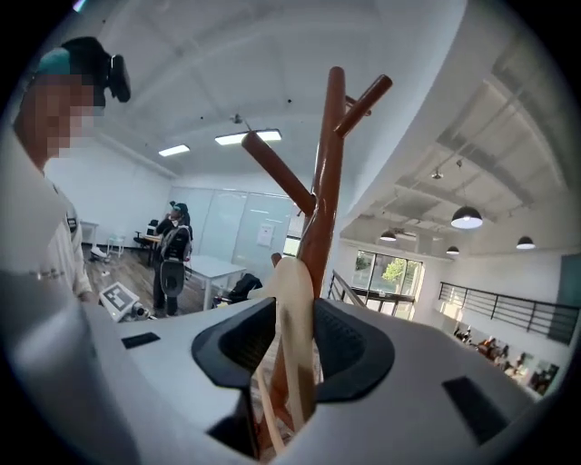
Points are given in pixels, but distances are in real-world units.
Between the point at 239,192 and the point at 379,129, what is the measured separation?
3.141 metres

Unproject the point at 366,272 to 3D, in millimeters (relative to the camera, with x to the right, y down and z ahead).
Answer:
(3076, 1712, 5199)

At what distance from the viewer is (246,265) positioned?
2967mm

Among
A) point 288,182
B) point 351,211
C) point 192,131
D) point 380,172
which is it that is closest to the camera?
point 288,182

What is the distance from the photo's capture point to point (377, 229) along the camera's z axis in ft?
15.914

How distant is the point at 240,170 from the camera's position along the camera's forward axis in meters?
3.375

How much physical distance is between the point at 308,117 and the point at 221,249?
3.376 metres

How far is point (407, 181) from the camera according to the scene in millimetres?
2567

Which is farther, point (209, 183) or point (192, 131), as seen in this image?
point (209, 183)

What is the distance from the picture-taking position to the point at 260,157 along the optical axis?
110 mm

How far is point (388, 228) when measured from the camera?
463.7cm

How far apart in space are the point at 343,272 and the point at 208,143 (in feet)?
20.534

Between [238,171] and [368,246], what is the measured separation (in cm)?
535.9

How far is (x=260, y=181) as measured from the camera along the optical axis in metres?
3.232

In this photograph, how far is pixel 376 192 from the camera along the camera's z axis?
4.639 feet

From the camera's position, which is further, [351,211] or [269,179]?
[269,179]

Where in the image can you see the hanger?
(293, 300)

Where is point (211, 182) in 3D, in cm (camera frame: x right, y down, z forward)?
(-235.1, -141.3, 348.2)
